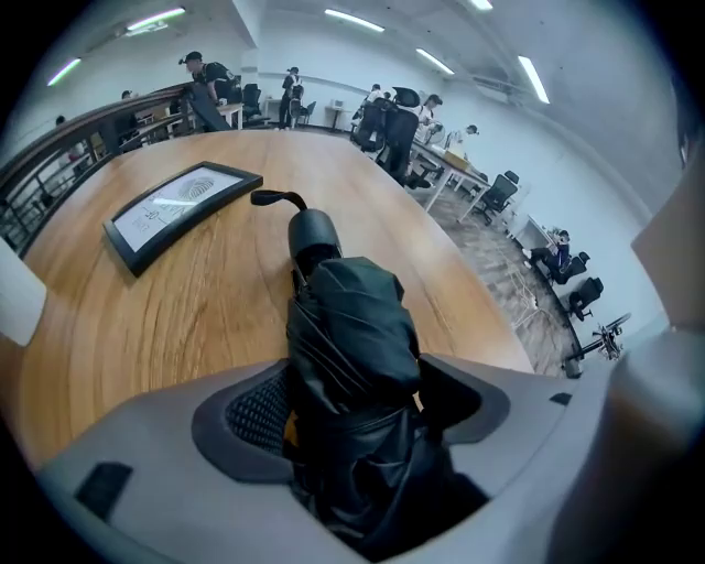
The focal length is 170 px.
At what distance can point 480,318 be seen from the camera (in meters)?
0.183

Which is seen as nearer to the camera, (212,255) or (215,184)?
(212,255)

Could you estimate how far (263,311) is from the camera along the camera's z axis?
0.405ft

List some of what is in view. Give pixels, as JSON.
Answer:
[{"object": "umbrella", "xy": [349, 326]}]

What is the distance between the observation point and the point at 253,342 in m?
0.108

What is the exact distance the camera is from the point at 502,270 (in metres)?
2.063

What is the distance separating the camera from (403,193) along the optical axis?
348mm

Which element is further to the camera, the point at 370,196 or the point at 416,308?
the point at 370,196

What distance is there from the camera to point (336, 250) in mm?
143

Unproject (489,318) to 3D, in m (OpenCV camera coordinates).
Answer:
(0.184, 0.053, 0.188)

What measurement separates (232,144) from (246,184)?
0.337 metres

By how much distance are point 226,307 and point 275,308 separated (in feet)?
0.138

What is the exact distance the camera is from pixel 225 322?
0.358 feet

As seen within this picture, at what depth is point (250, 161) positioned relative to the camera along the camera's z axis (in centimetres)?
28.3

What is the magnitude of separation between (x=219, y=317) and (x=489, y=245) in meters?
3.440

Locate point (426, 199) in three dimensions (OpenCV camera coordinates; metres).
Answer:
(1.190, -1.322, 2.464)

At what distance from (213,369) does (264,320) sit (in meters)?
0.054

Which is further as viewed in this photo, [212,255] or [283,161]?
[283,161]
